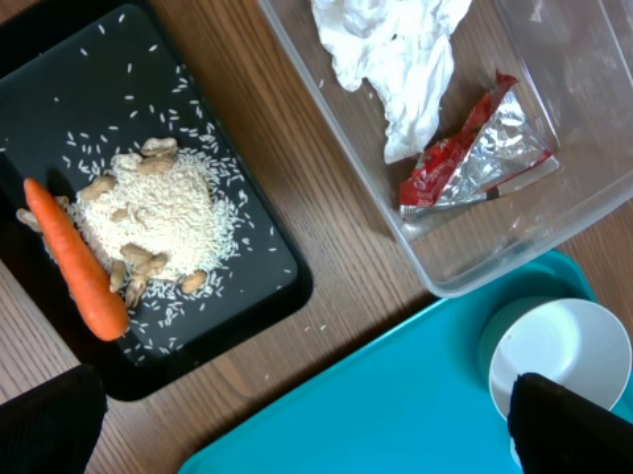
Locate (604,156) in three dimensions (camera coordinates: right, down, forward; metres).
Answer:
(0.208, -0.059, 0.311)

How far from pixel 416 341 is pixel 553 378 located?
0.441 feet

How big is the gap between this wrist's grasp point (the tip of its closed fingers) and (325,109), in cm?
19.6

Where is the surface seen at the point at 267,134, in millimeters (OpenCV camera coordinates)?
(-39, -80, 337)

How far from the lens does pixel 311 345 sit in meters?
0.37

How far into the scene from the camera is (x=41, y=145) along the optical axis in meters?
0.32

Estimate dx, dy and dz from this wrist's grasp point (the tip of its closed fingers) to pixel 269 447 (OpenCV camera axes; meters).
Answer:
(-0.040, 0.157, 0.290)

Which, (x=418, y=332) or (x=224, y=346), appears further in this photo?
(x=418, y=332)

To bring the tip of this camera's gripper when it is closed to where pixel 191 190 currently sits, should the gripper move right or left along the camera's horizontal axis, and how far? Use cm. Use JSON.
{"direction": "left", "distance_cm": 9.4}

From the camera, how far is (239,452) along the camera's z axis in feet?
1.26

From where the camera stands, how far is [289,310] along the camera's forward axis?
1.123 feet

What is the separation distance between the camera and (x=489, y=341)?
0.36m

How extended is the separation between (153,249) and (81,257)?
0.172 feet

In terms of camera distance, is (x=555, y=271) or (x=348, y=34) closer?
(x=348, y=34)

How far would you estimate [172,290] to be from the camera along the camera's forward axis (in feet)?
1.14

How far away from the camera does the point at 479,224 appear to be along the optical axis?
14.44 inches

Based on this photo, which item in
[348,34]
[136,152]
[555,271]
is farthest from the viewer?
[555,271]

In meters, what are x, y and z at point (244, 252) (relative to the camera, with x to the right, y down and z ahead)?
(-0.059, 0.012, 0.351)

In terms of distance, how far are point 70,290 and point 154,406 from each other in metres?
0.13

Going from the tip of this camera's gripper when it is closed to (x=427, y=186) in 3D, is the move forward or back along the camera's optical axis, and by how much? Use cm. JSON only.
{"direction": "forward", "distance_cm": 21.6}

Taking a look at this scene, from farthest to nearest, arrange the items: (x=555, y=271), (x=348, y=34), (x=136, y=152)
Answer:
(x=555, y=271) > (x=136, y=152) > (x=348, y=34)

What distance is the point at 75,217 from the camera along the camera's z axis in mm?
327

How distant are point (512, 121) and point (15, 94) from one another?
368mm

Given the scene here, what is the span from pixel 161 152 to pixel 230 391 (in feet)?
0.70

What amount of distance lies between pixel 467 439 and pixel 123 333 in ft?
1.07

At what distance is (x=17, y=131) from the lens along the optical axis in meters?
0.32
